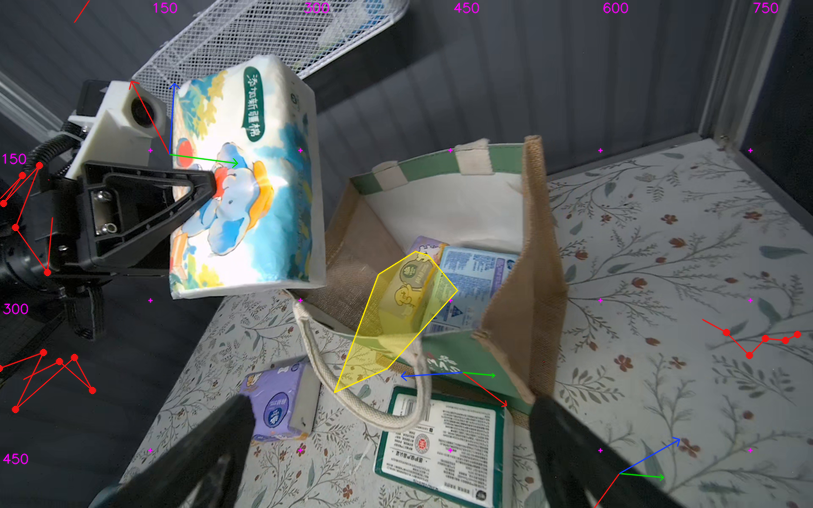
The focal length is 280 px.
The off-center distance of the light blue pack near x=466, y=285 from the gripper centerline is 8.1 cm to the right.
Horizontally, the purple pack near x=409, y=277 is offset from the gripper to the right.
